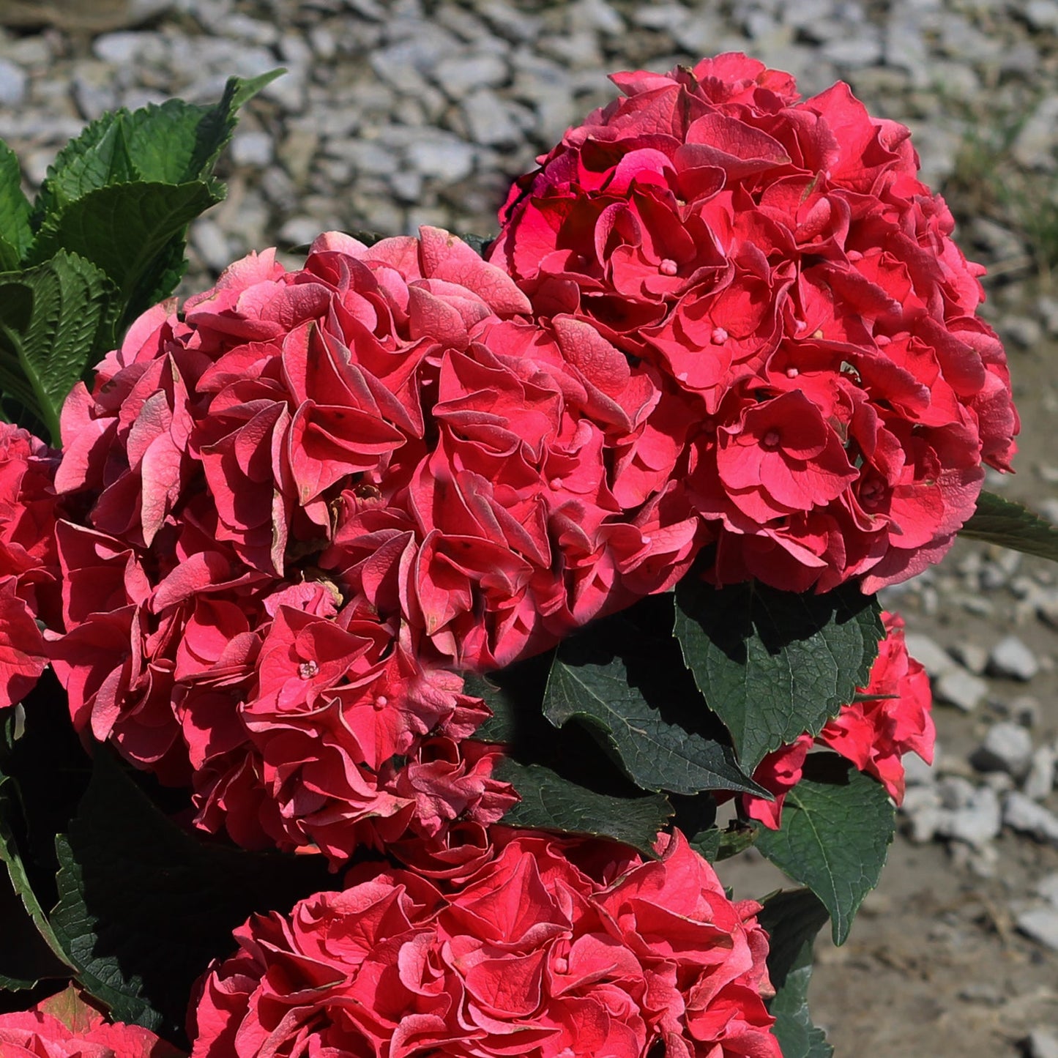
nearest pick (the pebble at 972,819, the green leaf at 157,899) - the green leaf
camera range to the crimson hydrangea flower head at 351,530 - 48.7 cm
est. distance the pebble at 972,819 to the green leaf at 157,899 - 52.5 cm
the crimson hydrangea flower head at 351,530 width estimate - 15.1 cm
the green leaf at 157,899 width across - 7.0 cm
